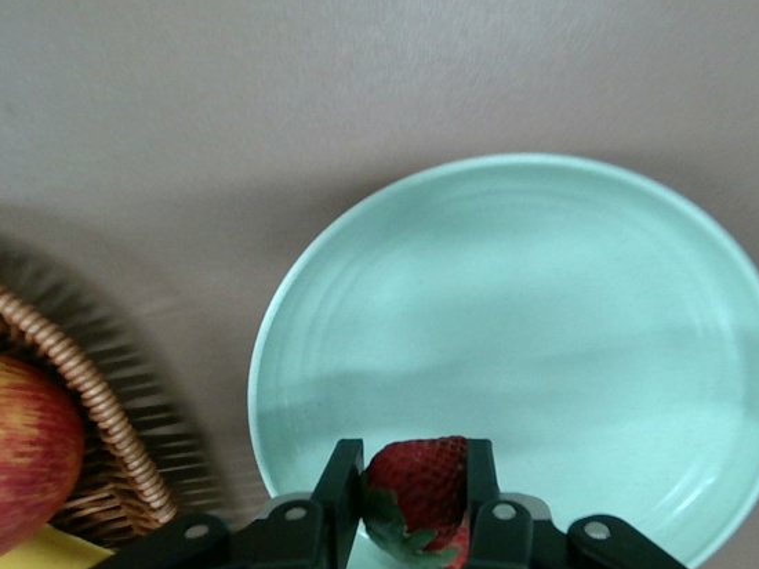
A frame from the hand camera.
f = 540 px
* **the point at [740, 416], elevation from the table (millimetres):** 18
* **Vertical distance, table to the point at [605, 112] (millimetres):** 0
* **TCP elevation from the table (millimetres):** 58
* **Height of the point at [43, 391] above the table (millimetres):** 33
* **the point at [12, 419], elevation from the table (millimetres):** 48
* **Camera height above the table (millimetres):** 198
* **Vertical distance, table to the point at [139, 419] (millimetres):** 0
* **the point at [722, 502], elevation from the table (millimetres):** 22
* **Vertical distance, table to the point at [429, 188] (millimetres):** 18
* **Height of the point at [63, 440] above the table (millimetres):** 37
